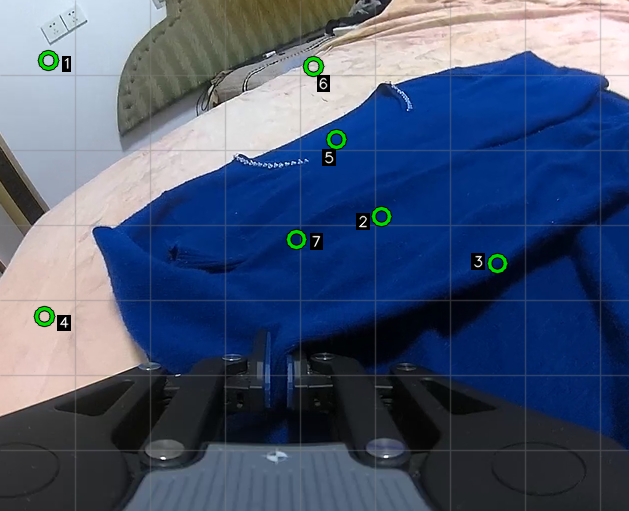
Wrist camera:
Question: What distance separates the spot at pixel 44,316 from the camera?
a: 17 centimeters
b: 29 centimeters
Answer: b

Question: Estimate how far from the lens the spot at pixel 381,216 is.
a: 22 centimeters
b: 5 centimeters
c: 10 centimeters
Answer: a

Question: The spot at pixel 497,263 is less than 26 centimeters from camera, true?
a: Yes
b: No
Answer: a

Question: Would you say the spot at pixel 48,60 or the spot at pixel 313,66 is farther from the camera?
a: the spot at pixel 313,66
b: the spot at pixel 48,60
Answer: b

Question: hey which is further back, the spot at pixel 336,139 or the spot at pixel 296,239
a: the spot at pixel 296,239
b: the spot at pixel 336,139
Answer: b

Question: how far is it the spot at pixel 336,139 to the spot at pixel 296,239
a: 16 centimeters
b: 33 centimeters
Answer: a

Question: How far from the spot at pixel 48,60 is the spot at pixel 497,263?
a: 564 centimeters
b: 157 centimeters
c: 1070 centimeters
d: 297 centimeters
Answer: b

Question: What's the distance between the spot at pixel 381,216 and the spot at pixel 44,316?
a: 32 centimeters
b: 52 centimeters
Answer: a

